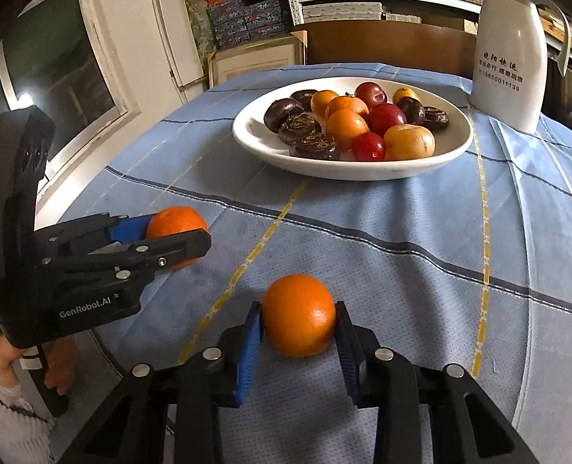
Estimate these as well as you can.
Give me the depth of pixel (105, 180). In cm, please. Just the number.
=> 33.6
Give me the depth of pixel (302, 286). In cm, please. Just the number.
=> 10.6
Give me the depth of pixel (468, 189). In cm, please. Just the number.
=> 16.5
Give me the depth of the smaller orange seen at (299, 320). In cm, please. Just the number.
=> 9.8
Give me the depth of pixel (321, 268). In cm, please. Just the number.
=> 14.7
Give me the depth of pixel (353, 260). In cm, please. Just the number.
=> 14.6
